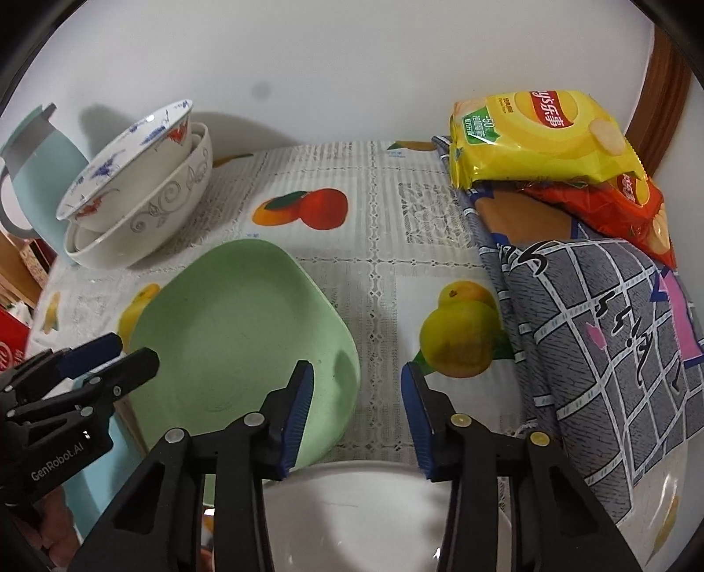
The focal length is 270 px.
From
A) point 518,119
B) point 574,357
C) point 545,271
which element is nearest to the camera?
point 574,357

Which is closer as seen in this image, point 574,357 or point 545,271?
point 574,357

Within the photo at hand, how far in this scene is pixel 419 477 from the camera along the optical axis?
7.7 cm

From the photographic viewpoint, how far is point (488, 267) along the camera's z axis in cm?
17.6

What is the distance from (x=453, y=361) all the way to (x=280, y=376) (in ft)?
0.339

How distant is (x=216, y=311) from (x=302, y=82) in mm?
250

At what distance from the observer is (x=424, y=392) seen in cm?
9.2

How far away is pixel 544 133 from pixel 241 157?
321mm

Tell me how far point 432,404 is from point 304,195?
8.14 inches

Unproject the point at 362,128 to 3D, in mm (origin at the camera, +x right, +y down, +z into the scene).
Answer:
(6, -199, 270)

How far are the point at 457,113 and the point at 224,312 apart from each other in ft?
0.844

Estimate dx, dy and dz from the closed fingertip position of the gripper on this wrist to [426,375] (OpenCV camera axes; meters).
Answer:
(0.039, 0.008, 0.022)

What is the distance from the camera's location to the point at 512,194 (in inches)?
8.08

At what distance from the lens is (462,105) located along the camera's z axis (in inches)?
7.66

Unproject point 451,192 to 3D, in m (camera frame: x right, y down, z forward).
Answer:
(0.085, -0.098, 0.224)

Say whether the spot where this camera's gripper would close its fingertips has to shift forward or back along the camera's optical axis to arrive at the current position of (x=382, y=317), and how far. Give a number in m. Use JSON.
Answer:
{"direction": "forward", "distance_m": 0.038}

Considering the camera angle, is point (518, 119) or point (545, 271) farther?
point (518, 119)

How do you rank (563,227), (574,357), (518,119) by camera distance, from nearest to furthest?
(574,357), (518,119), (563,227)

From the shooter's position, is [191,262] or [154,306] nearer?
[154,306]

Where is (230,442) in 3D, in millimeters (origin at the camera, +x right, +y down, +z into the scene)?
(-36, 41, 64)

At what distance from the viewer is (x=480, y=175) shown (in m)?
0.186

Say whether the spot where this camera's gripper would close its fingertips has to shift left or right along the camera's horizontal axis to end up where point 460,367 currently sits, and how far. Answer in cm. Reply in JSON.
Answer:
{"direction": "right", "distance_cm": 6.1}

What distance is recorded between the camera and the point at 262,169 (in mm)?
258

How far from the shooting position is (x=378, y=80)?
0.220 meters

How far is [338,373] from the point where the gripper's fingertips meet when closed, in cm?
1.3

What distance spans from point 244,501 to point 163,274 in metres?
0.215

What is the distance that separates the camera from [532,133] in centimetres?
15.1
